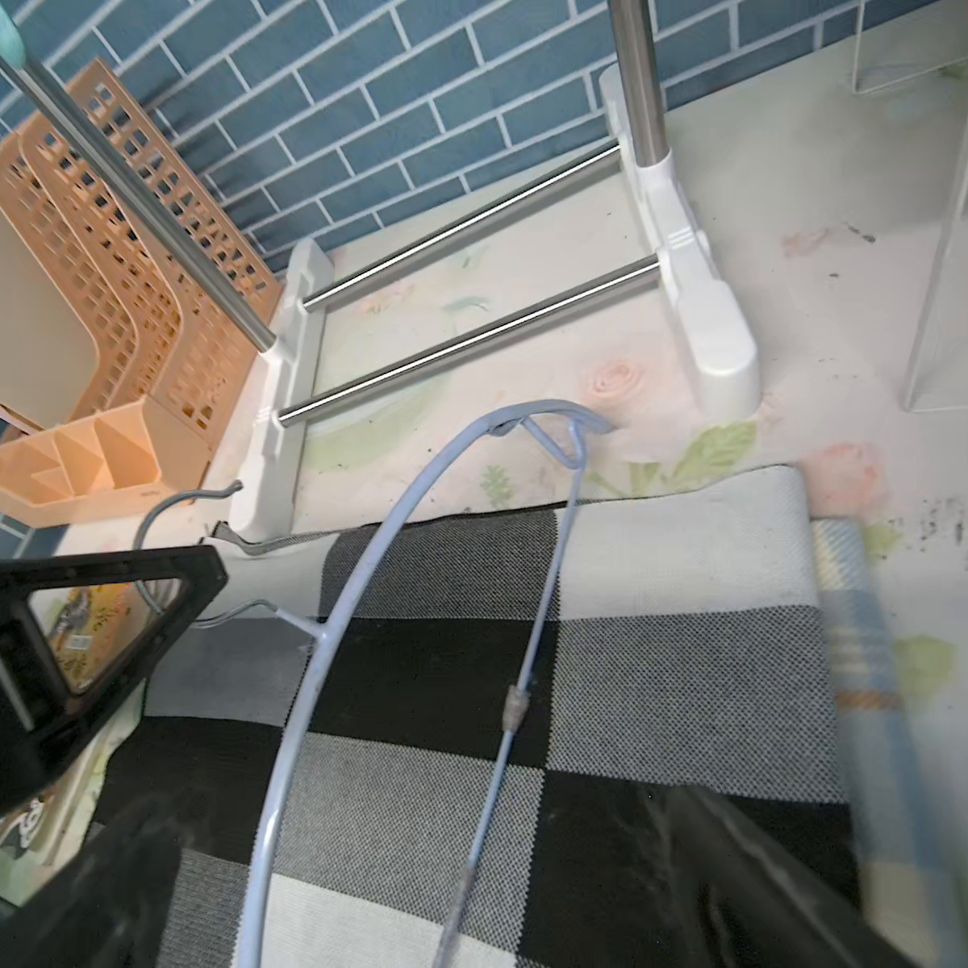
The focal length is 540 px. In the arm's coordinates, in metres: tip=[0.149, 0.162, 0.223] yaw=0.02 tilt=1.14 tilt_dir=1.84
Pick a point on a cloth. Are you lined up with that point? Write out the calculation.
Cloth: at (682, 670)
Spot straight below the gripper: (629, 875)
Gap right in the picture ≈ 0.041 m
Gap up in the picture ≈ 0.076 m
Picture right, in the arm's axes = (cos(yaw), sin(yaw)) = (cos(0.02), sin(0.02)) = (1.000, 0.020)
Picture up, in the arm's axes = (-sin(yaw), cos(yaw)) = (-0.020, 1.000)
Move = gap right · picture right + gap up · picture up = 0.041 · (1.000, 0.020) + 0.076 · (-0.020, 1.000) = (0.039, 0.077) m
Target = tip + move = (0.149, 0.162) + (0.039, 0.077) = (0.188, 0.239) m
Distance to move = √(0.039² + 0.077²) = 0.086 m
Lined up (within 0.02 m)? 0.086 ≥ 0.02, so no
